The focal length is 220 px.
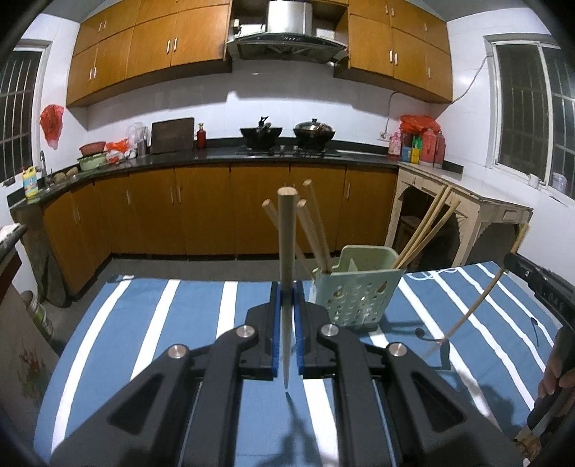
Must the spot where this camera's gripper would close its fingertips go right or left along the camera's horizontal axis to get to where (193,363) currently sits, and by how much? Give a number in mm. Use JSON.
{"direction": "left", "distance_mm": 34}

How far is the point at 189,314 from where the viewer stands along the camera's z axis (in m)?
0.366

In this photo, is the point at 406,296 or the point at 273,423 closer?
the point at 273,423

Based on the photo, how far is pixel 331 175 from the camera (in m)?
1.408

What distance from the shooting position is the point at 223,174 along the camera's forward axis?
132.6 centimetres

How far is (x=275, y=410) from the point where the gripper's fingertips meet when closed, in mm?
218

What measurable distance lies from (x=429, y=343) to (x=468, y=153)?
75.91 inches

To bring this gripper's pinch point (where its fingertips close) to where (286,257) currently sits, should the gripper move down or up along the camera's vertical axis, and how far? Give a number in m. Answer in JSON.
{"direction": "up", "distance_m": 0.024}

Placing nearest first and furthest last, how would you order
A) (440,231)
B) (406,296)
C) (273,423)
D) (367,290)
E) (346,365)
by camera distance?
(346,365) → (273,423) → (367,290) → (406,296) → (440,231)

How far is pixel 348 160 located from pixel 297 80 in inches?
36.00

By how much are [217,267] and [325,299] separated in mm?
1375

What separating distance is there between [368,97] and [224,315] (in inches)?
83.49

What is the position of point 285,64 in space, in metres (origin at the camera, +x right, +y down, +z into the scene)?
(-0.013, -1.467, 1.488)

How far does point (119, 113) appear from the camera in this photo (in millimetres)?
1437

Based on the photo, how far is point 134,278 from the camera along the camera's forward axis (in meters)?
0.426

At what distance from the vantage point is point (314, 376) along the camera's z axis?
0.068 meters

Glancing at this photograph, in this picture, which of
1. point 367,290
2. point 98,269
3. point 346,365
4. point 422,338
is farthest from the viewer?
point 98,269

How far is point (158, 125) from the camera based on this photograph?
60.77 inches

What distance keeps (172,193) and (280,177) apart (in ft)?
2.413

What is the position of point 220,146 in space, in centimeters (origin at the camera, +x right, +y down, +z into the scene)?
(-56.8, -76.2, 173.9)

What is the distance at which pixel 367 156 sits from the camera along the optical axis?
5.556ft

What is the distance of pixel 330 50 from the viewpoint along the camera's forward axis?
1.183 m

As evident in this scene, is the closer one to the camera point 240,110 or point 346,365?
point 346,365

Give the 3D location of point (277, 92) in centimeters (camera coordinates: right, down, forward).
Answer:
(-7.5, -120.8, 160.2)

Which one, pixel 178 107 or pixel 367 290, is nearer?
pixel 367 290

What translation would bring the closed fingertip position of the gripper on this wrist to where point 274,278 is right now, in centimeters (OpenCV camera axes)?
(-8.0, 26.4, 133.0)

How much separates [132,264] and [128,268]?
0.053m
